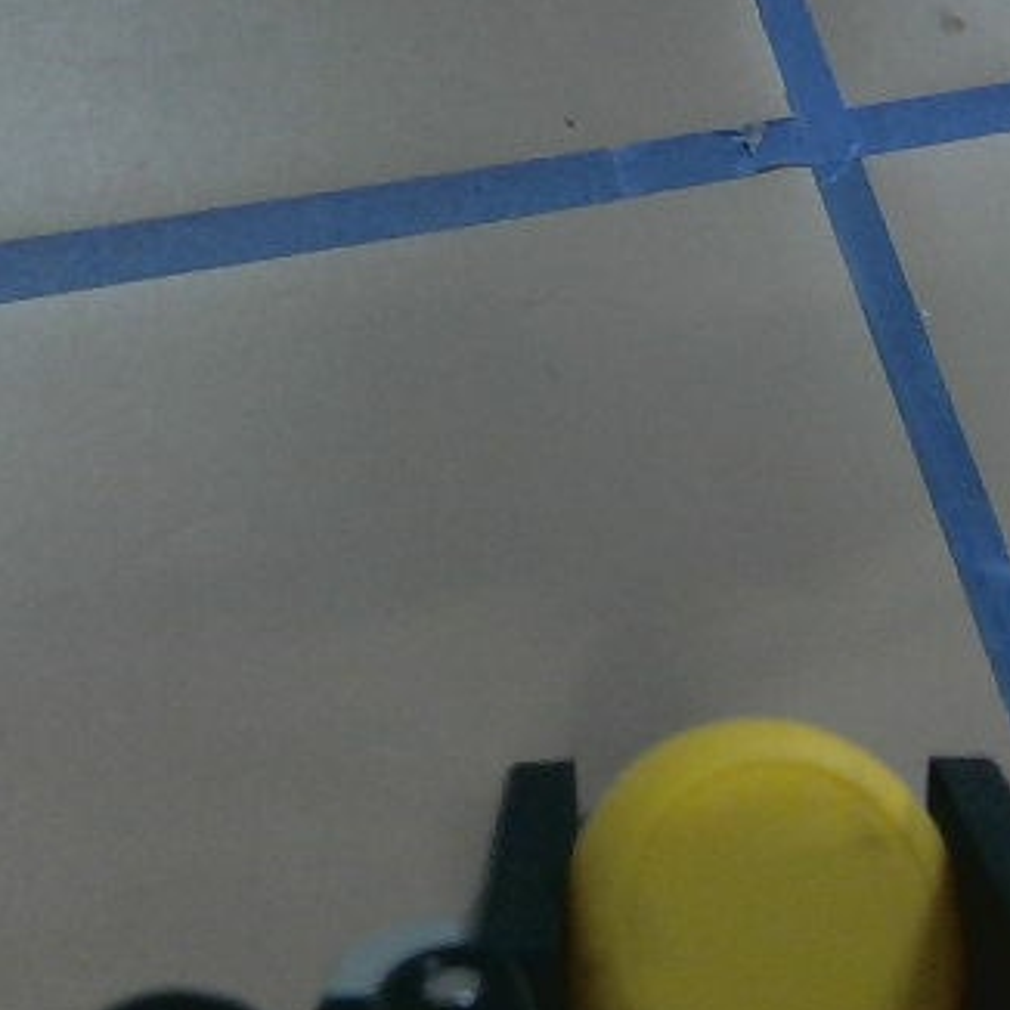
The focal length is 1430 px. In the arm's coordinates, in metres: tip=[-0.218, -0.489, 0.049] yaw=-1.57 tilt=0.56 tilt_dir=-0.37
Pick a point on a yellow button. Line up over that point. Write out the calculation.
Yellow button: pixel (757, 878)
Where the gripper would land: (753, 863)
Offset right in the picture ≈ -0.007 m
Offset up in the picture ≈ -0.003 m
Picture right, in the arm's axes = (cos(yaw), sin(yaw)) = (cos(-1.57), sin(-1.57)) = (0.001, -1.000)
Picture up, in the arm's axes = (-sin(yaw), cos(yaw)) = (1.000, 0.001)
Move = offset right × picture right + offset up × picture up = -0.007 × (0.001, -1.000) + (-0.003) × (1.000, 0.001) = (-0.003, 0.007) m
Goal = tip + move = (-0.218, -0.489) + (-0.003, 0.007) = (-0.221, -0.482) m
Distance to move = √((-0.003)² + 0.007²) = 0.008 m
Lined up already (within 0.02 m)? 0.008 < 0.02, so yes
